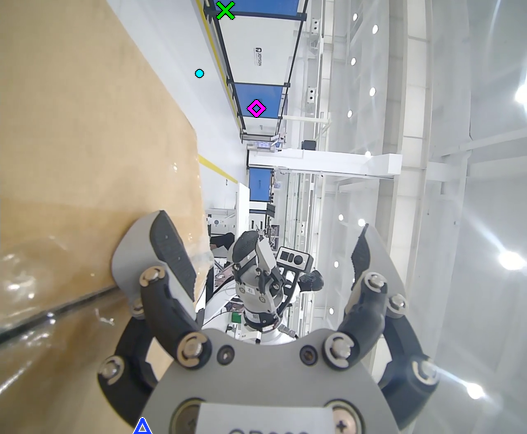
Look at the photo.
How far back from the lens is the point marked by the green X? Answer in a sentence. Its depth is about 205 cm.
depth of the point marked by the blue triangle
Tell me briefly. Around 5 cm.
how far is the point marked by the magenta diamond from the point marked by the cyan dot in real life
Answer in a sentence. It's about 230 cm.
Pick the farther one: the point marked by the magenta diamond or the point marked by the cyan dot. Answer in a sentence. That would be the point marked by the magenta diamond.
